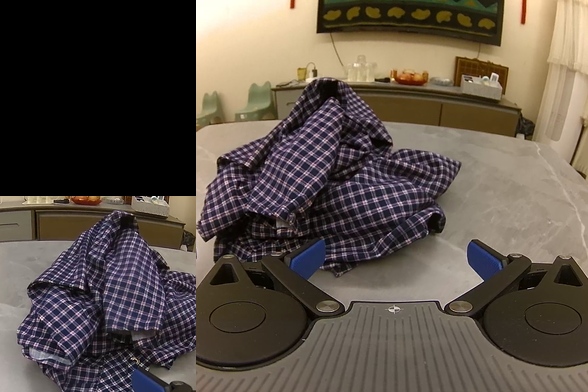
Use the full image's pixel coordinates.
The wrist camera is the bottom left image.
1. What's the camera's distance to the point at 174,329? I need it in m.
I'd estimate 0.267 m.
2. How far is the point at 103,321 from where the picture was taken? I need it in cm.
About 24.3 cm from the camera.
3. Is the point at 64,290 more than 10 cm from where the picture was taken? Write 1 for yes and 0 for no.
1
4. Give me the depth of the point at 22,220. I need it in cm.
Looks like 137.3 cm.
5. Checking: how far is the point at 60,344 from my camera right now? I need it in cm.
18.7 cm, roughly.
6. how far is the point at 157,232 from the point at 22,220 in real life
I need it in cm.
My estimate is 101.1 cm.
